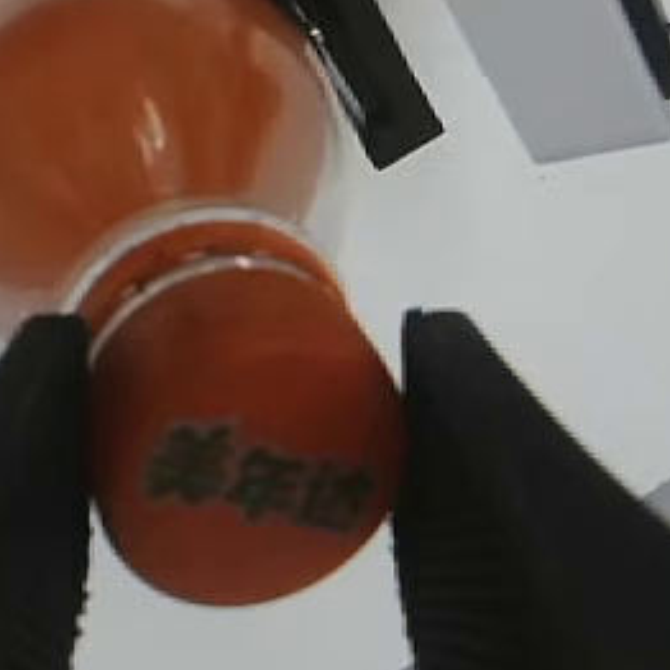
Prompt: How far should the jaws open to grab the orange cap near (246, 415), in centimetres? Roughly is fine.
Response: roughly 3 centimetres

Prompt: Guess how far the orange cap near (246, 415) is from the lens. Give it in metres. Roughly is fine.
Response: Around 0.11 metres.

